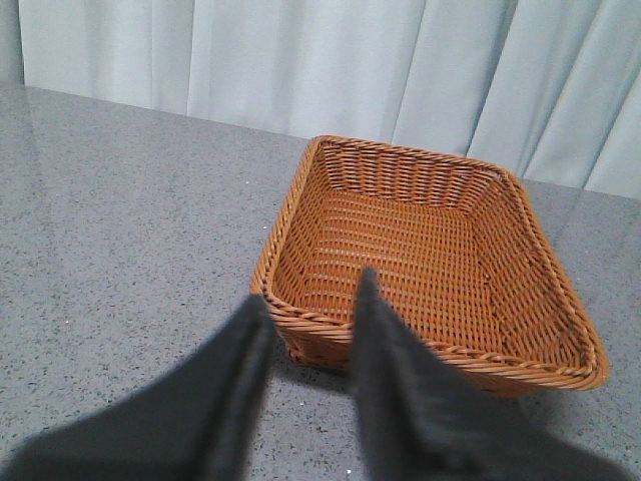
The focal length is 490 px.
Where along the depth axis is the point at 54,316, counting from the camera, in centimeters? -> Its depth is about 37.1 centimeters.
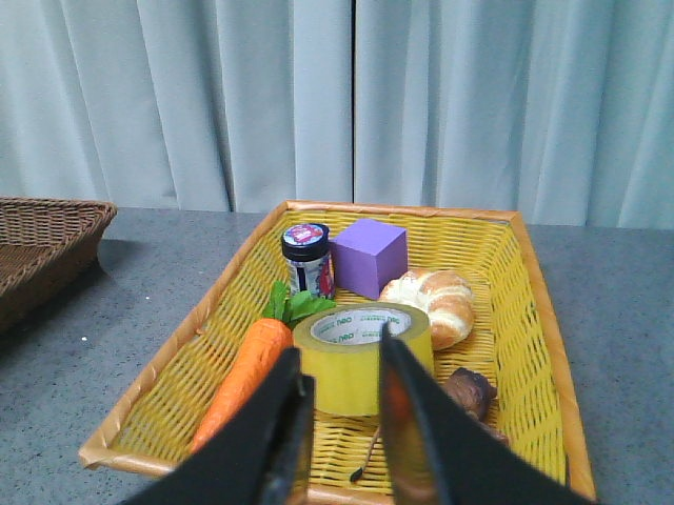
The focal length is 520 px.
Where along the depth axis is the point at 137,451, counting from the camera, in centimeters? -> Its depth is about 32.5 centimeters.
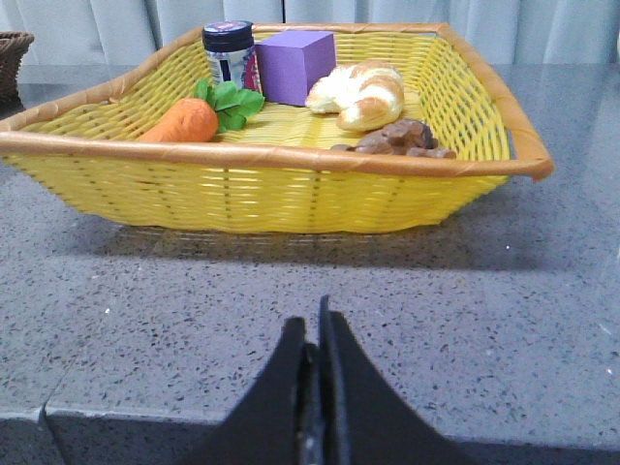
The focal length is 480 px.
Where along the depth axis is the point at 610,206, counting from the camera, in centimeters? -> Its depth is about 32.0 centimeters.
